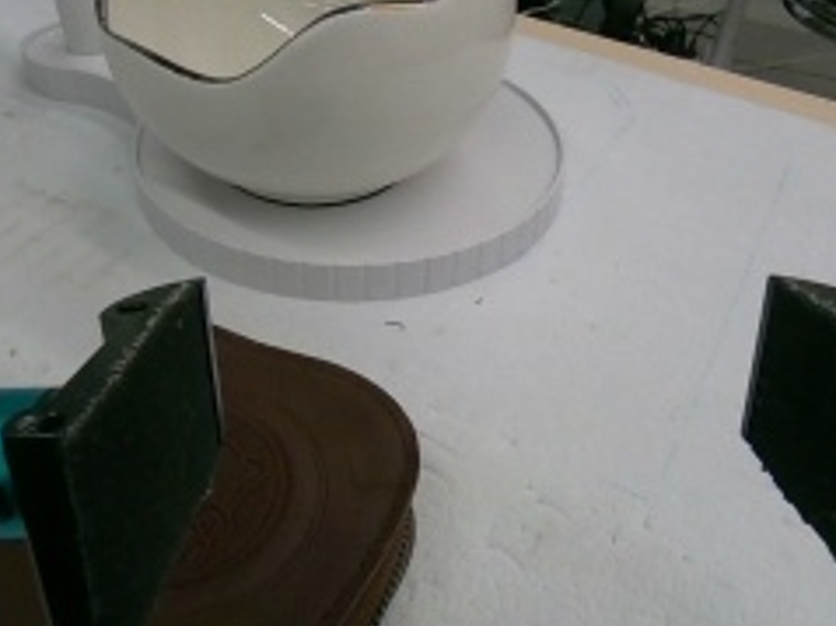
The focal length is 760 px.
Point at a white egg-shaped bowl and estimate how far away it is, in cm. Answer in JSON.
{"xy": [306, 61], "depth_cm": 19.8}
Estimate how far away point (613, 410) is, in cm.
22.1
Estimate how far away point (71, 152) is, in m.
0.30
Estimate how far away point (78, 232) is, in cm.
26.9
